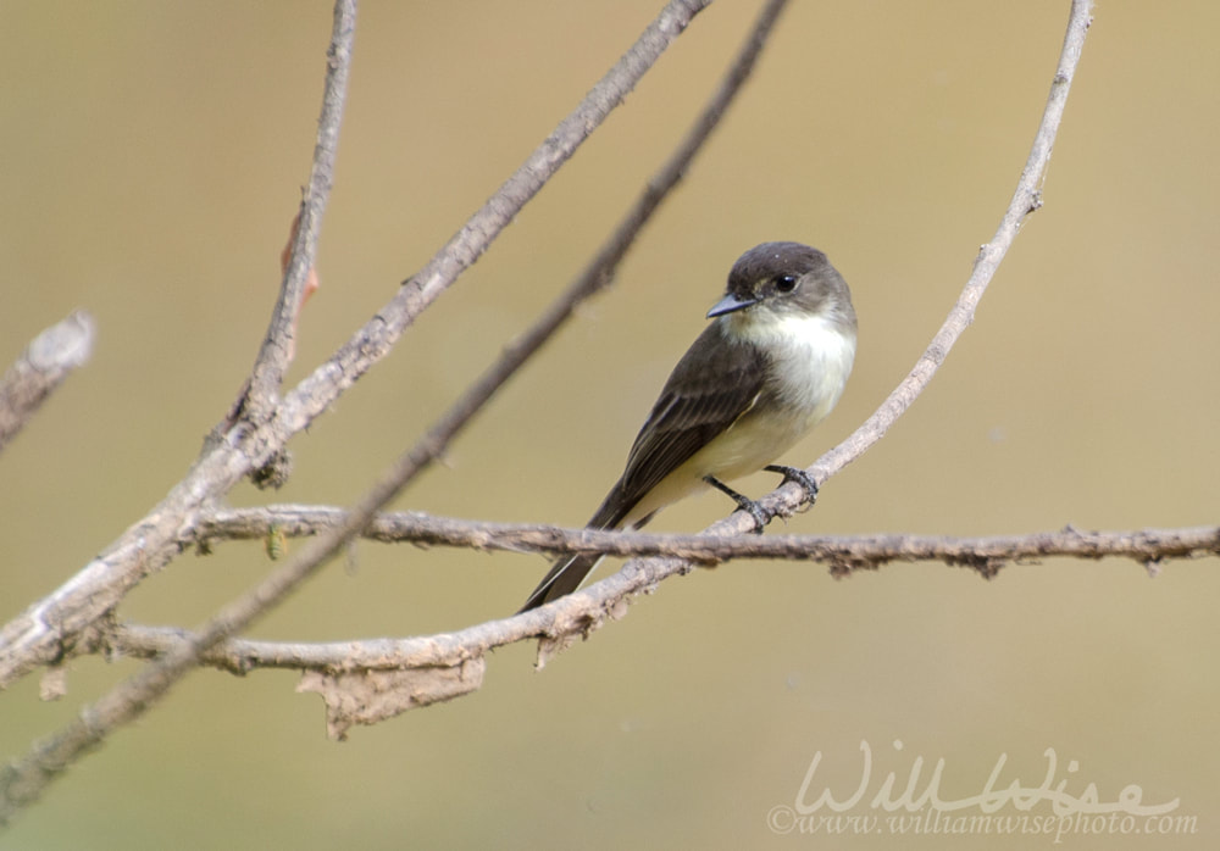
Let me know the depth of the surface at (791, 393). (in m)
0.556
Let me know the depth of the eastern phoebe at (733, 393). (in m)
0.563
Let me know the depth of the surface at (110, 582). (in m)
0.315
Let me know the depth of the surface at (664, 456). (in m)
0.561
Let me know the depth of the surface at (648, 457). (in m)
0.563
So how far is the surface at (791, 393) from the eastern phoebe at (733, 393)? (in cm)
1.8
